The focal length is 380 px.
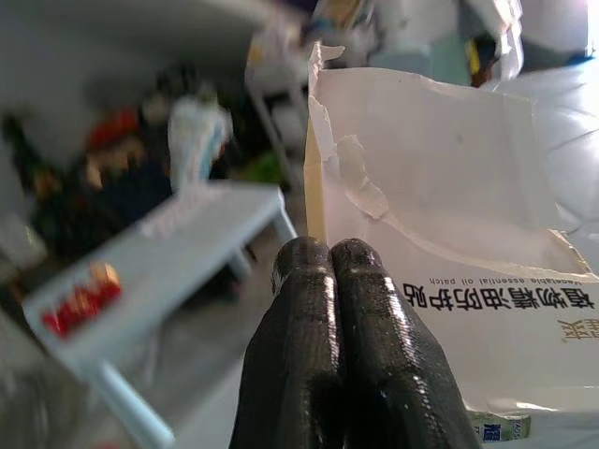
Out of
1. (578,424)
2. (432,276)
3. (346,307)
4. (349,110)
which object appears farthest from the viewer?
(349,110)

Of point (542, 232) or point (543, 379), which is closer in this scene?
point (543, 379)

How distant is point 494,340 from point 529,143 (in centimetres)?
10.3

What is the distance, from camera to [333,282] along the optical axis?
0.07 metres

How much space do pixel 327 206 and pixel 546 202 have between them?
0.316 feet

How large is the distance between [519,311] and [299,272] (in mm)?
77

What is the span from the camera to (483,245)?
0.14 metres

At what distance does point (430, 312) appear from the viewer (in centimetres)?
11.0

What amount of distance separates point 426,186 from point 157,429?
1072 mm

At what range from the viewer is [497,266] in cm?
12.7

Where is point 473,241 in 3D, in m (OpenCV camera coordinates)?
(0.061, 0.007, 0.137)

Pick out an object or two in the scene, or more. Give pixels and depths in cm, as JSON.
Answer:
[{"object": "packet", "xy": [449, 243], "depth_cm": 13.3}]

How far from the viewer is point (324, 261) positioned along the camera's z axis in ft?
0.27

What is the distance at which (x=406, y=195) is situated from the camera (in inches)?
5.56

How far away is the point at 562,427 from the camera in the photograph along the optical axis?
91 mm

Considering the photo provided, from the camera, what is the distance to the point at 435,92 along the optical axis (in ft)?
0.54

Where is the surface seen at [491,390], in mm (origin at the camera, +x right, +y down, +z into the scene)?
(47, 42, 94)

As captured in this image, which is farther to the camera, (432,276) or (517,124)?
(517,124)
